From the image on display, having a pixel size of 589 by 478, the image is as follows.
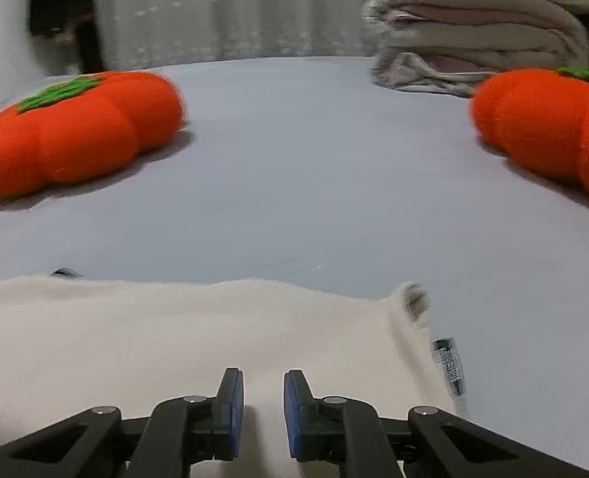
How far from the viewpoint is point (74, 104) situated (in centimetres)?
49.8

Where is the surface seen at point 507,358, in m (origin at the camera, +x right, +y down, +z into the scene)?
(0.134, 0.071, 0.230)

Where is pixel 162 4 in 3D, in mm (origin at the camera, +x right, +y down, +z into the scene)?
(-757, -1437, 2157)

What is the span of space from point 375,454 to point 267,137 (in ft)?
1.83

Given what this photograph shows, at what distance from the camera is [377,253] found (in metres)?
0.33

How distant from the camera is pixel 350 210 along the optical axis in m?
0.40

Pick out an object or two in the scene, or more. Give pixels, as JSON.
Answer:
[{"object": "white label", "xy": [448, 362]}]

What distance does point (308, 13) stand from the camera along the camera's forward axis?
82.70 inches

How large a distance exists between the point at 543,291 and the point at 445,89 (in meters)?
0.66

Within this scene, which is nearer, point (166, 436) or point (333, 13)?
point (166, 436)

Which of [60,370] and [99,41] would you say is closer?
[60,370]

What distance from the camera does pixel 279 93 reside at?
841mm

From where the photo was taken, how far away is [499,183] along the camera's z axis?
0.43 meters

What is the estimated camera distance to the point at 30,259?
1.153 feet

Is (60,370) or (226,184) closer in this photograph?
(60,370)

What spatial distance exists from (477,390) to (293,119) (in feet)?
1.77

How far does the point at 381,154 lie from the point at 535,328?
1.044 feet

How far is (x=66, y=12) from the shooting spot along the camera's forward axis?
197.2 cm
